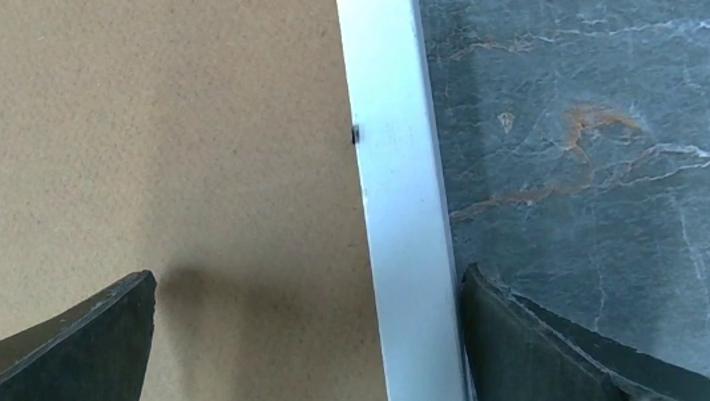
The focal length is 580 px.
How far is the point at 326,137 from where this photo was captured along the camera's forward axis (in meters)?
0.154

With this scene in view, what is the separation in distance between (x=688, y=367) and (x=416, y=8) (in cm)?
11.0

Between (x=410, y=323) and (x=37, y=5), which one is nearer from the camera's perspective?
(x=410, y=323)

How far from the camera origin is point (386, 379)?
144 mm

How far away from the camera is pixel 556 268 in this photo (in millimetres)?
151

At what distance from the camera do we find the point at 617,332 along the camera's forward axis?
0.147m

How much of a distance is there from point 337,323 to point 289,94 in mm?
63

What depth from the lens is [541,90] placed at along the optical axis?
0.154 metres

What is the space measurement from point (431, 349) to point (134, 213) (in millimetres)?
90

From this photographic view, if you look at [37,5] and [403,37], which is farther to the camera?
[37,5]

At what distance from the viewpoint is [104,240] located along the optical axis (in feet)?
0.530

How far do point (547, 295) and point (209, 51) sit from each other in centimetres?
11.2

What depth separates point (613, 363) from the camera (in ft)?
0.288

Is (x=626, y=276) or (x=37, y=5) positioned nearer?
(x=626, y=276)

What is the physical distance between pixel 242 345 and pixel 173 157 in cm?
5.6

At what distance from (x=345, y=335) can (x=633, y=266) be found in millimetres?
75

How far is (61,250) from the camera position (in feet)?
0.536

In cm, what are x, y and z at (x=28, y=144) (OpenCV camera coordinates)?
(-9.8, -1.7, 16.6)

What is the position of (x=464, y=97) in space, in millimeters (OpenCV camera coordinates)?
(29, -28, 158)

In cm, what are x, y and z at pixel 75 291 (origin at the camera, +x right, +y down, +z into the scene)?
(-8.2, 2.7, 16.3)

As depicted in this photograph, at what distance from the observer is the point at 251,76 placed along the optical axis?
0.156m
